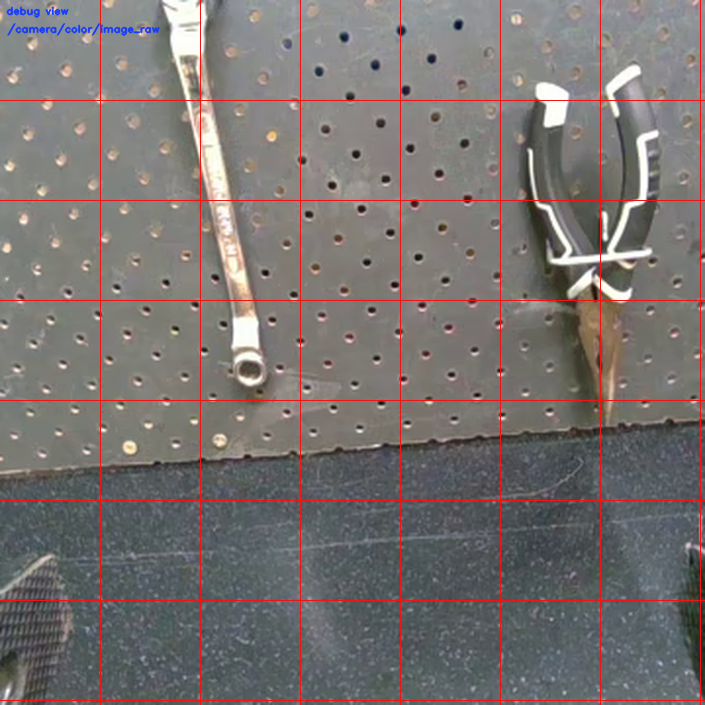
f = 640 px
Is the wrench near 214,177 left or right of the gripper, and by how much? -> 8.1cm to the left
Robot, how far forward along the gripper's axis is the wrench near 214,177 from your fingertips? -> 22.4cm
